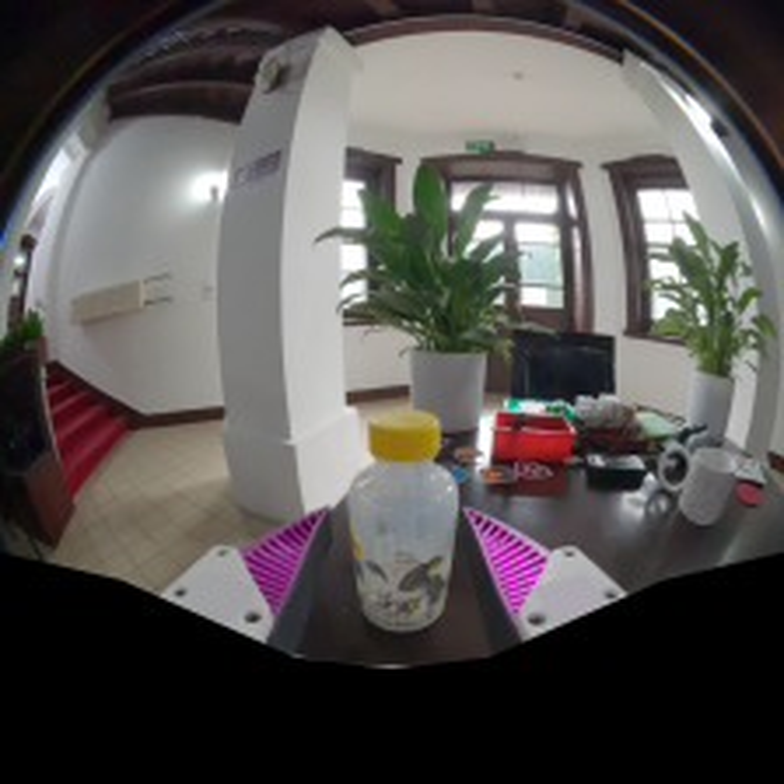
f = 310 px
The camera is 8.7in above the table.
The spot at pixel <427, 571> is 3.0in above the table.
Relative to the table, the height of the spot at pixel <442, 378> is 4.5in.
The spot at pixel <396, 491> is 5.1in above the table.
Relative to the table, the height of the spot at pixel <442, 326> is 8.3in.
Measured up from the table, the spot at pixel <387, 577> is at 2.8in.
